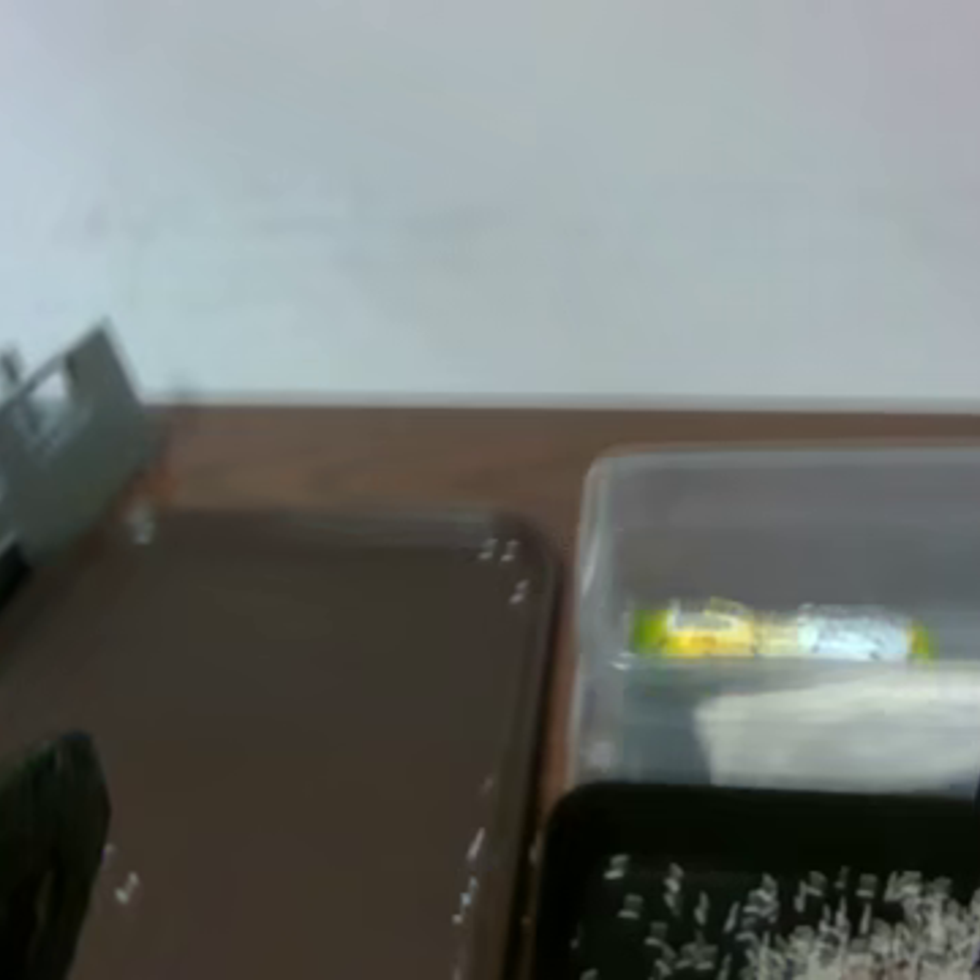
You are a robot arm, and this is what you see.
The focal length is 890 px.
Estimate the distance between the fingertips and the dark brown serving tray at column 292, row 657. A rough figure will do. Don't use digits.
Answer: Three hundred eighty millimetres
